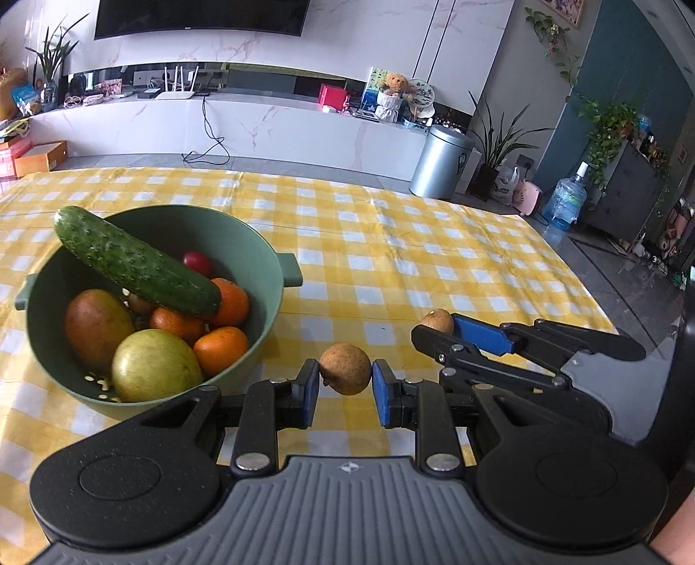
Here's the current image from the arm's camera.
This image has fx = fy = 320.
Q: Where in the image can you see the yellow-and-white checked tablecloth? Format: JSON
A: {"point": [435, 261]}
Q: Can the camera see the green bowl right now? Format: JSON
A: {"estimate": true}
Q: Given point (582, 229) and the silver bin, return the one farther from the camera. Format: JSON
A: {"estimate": "point (582, 229)"}
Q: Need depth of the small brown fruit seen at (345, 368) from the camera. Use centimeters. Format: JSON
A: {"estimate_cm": 15}
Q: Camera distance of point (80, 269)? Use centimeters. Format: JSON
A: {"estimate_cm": 20}
